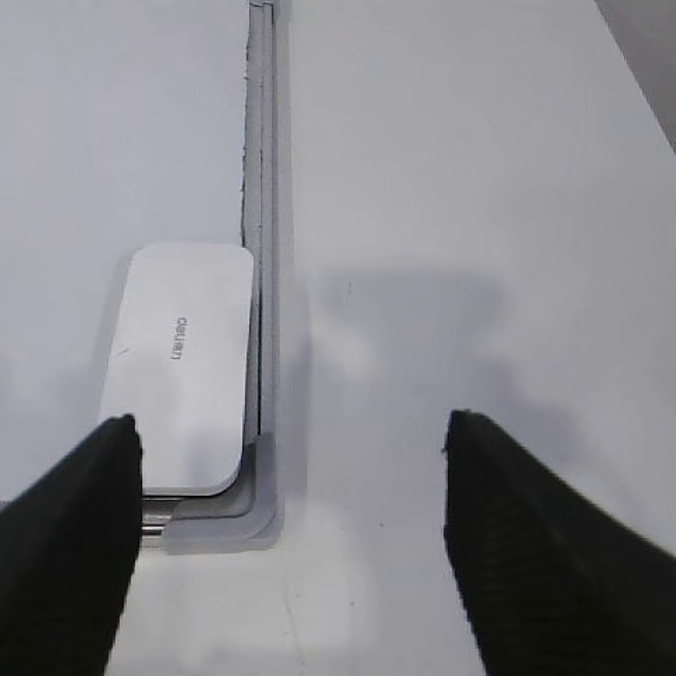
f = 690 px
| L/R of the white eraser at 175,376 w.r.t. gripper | left |
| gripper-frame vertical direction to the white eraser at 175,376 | down |
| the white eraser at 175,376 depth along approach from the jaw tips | 163 mm |
